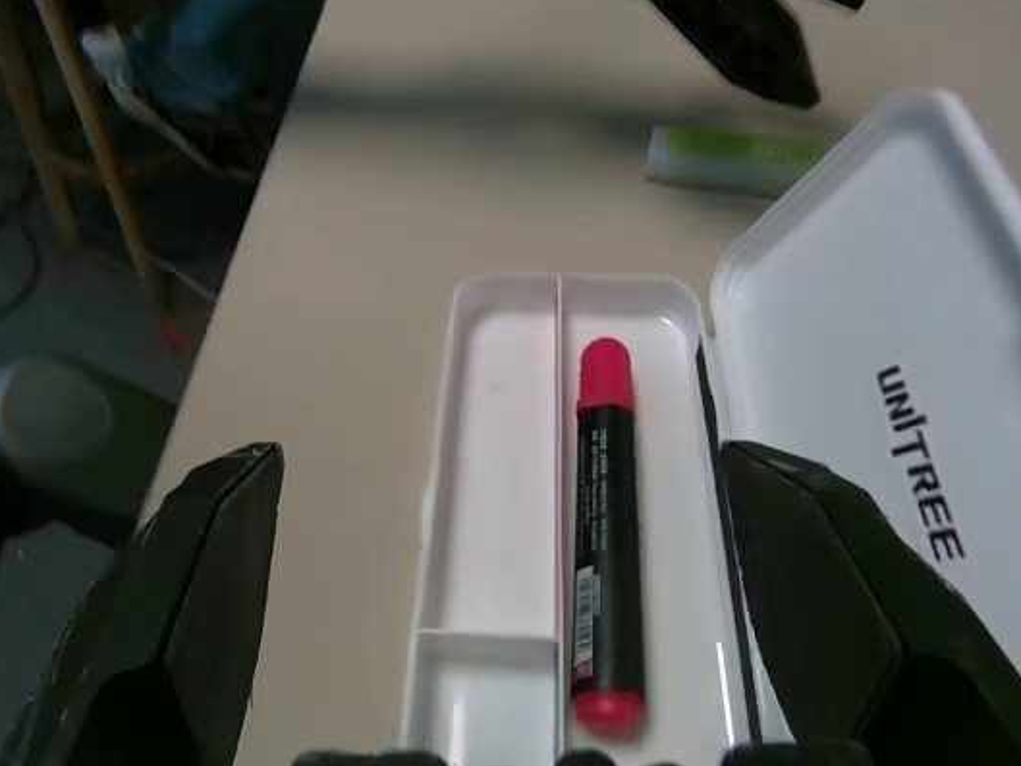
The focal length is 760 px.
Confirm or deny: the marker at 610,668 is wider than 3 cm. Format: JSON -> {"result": false}
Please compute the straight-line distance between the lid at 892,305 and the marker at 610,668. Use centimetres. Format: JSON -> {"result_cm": 11.8}
